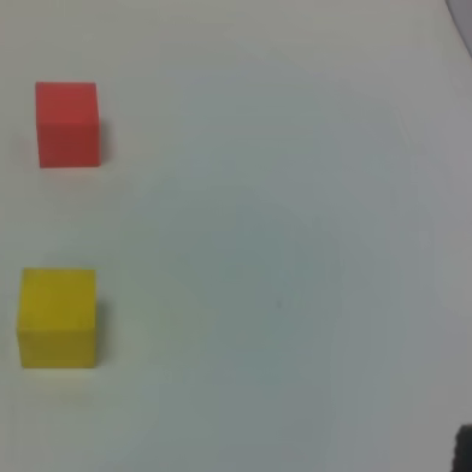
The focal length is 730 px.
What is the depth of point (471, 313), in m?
0.45
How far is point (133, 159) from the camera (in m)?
0.52
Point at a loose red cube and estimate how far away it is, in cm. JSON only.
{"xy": [68, 123], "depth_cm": 47.6}
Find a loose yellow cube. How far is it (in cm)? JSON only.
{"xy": [58, 317], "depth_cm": 38.3}
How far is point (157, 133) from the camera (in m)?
0.54
